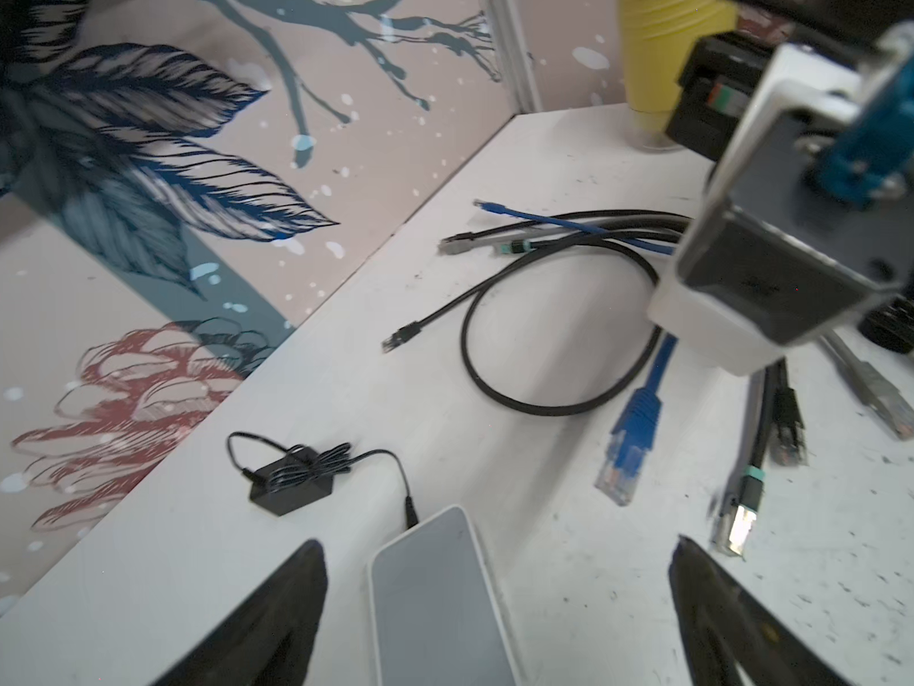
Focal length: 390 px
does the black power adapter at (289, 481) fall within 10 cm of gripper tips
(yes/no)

no

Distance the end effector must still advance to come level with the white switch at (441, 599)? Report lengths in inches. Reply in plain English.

In the gripper's forward direction, the gap from the tips to the white switch at (441, 599) measures 2.6 in.

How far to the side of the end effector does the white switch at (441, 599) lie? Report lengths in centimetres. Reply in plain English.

Laterally, the white switch at (441, 599) lies away from the gripper tips by 2.7 cm left.

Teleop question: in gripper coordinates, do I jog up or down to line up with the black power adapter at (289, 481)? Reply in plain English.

To aim directly at the black power adapter at (289, 481), the end effector must shift, in its own frame, down.

